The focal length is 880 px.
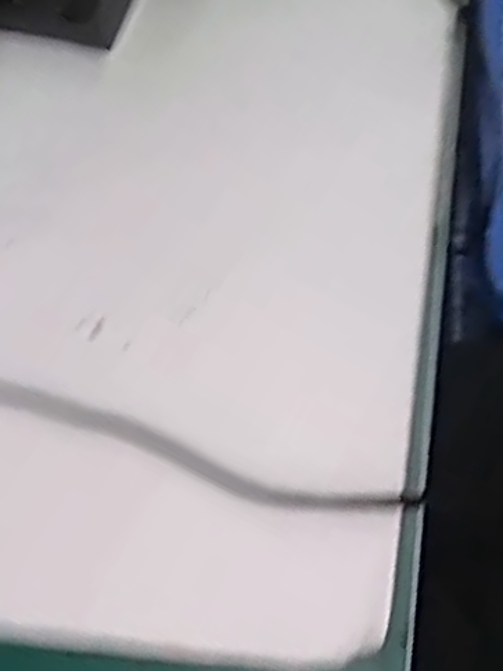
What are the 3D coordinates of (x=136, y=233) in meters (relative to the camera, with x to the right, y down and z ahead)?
(-0.056, -0.051, 0.448)

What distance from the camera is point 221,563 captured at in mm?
391

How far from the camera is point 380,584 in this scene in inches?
14.76

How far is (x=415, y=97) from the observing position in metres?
0.431

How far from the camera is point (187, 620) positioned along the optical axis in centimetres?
38.8

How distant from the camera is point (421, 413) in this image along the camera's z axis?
40.5 cm

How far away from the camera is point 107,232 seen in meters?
0.449

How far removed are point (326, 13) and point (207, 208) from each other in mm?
114

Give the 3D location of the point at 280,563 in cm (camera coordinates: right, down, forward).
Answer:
(1.4, 9.0, 38.6)

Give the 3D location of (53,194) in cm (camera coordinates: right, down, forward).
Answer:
(-9.7, -7.1, 45.3)

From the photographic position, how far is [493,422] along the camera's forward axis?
1.819ft

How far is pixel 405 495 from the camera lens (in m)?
0.392

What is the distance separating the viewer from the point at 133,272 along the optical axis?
450 millimetres
